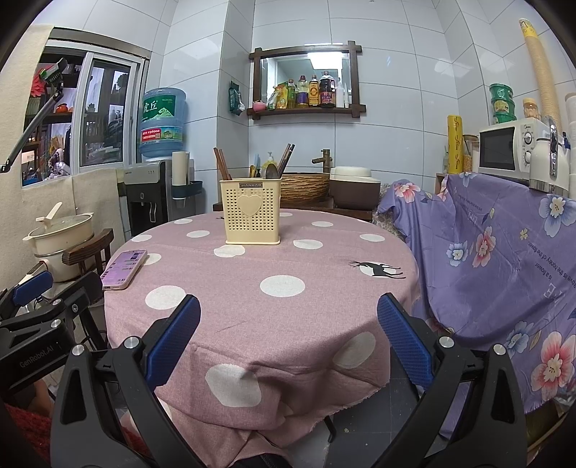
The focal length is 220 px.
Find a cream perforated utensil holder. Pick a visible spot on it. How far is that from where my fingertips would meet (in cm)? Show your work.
Where the fingertips would meet: pixel (290, 293), depth ≈ 12.9 cm
Cream perforated utensil holder: pixel (251, 202), depth ≈ 49.7 cm
Ahead = object depth - fingertip depth = 49.7 - 12.9 = 36.8 cm
Right of the fingertips ≈ -8.7 cm
Down from the fingertips ≈ -10.6 cm
Distance = sqrt(ahead^2 + right^2 + down^2) = sqrt(36.8^2 + (-8.7)^2 + (-10.6)^2) = 39.3 cm
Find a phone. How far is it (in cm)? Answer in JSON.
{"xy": [121, 272], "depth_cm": 33.0}
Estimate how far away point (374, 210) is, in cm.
93.7
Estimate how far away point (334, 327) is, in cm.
24.9
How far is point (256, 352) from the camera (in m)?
0.210
